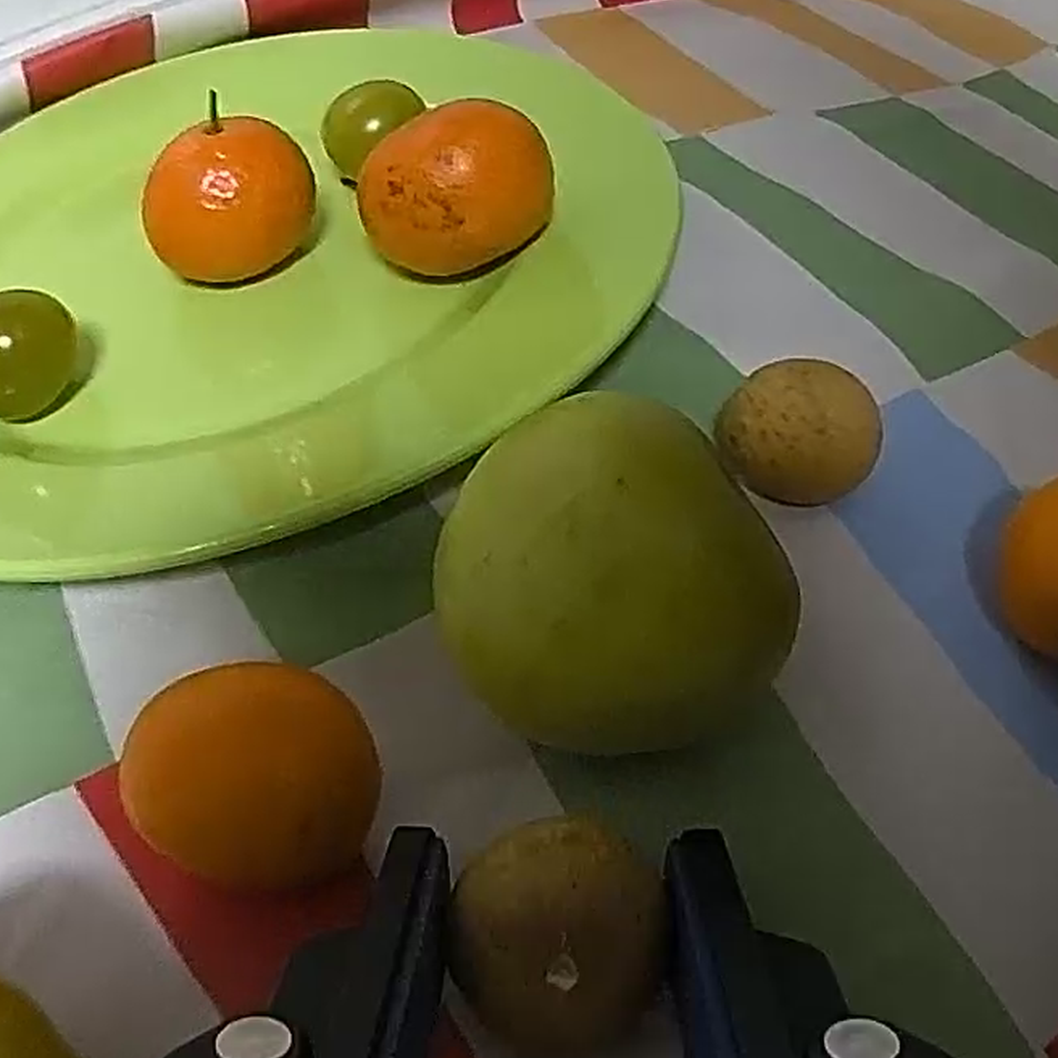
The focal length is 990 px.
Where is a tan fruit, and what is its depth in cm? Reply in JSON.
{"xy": [795, 431], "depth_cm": 16.0}
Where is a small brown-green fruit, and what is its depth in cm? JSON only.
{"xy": [557, 929], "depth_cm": 10.1}
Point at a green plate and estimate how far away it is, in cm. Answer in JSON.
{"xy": [405, 416], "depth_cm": 16.9}
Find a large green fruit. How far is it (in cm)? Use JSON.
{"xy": [613, 576], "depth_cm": 11.2}
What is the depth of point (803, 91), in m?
0.28
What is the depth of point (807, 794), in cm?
14.0
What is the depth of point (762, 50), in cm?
30.4
